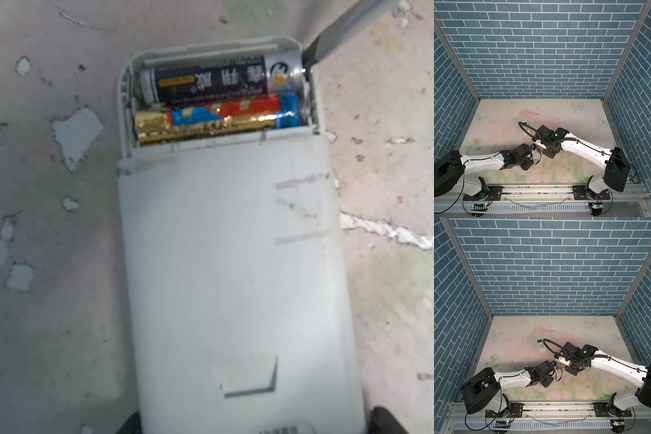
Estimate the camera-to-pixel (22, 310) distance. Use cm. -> 10.8 centimetres
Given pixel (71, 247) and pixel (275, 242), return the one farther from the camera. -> pixel (71, 247)
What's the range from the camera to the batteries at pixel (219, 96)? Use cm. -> 9.3 centimetres
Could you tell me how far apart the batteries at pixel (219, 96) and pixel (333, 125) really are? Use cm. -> 3.3 centimetres
